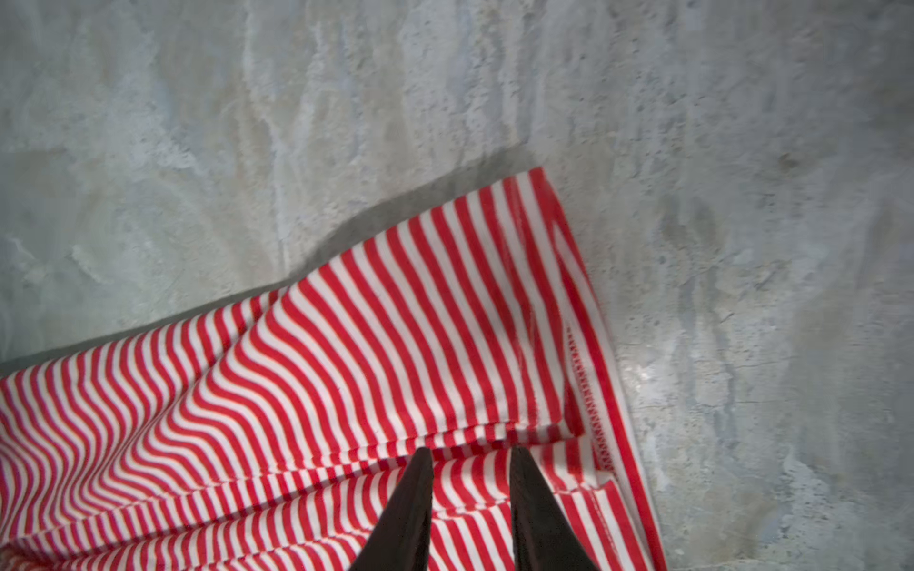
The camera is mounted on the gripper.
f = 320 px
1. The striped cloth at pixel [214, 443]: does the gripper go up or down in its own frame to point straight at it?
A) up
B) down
B) down
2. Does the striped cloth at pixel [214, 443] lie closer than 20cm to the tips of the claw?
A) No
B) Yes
B) Yes
